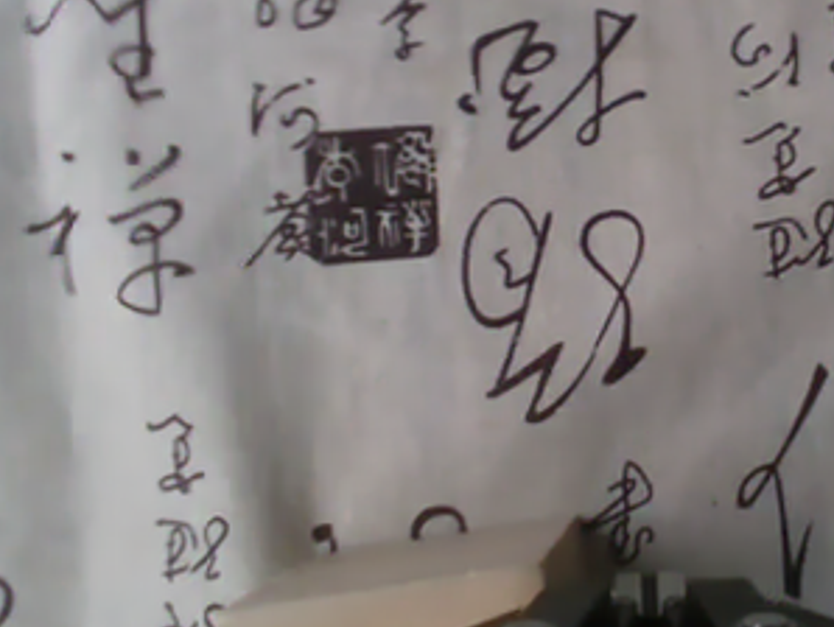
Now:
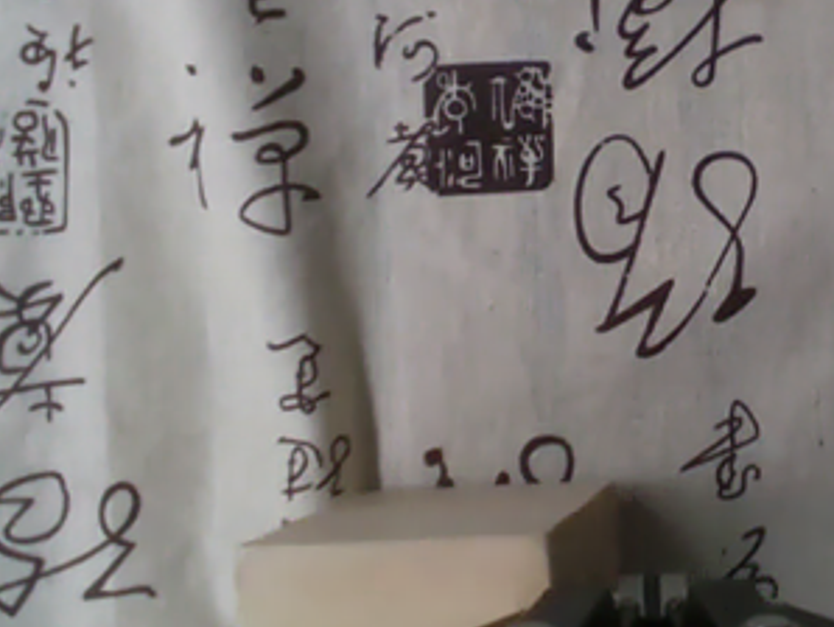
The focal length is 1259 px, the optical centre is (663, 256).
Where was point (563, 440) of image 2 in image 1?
[455, 510]
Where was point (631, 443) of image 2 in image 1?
[523, 510]
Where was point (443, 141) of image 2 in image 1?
[326, 209]
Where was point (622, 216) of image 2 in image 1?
[510, 280]
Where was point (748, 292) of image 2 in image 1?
[637, 352]
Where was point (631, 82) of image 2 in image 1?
[515, 143]
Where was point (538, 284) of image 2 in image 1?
[427, 351]
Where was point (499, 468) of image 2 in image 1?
[393, 540]
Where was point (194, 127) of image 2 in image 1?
[64, 213]
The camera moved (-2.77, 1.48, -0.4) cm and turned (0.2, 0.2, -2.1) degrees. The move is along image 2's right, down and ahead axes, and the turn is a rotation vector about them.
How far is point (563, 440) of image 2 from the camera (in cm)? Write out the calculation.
In image 1: (455, 510)
Lens distortion: small
With the camera's turn undone = (455, 510) rotated by (-0.2, -0.2, 2.1) degrees = (441, 507)
Disparity in x = 441 - 563 = -122 px
Pixels from centre = 441 - 663 = -222 px
Depth = (focal length * move right - pixels from centre * move ahead) / disparity = (1259 * (-2.77) - (-222) * (-0.4)) / (-122) = (-3487.43 - 88.8) / (-122) = -3576.23 / (-122) = 29.3 cm
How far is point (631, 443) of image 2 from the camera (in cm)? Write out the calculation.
In image 1: (523, 510)
Lens distortion: small
With the camera's turn undone = (523, 510) rotated by (-0.2, -0.2, 2.1) degrees = (509, 509)
Disparity in x = 509 - 631 = -122 px
Pixels from centre = 509 - 663 = -154 px
Depth = (focal length * move right - pixels from centre * move ahead) / disparity = (1259 * (-2.77) - (-154) * (-0.4)) / (-122) = (-3487.43 - 61.6) / (-122) = -3549.03 / (-122) = 29.1 cm
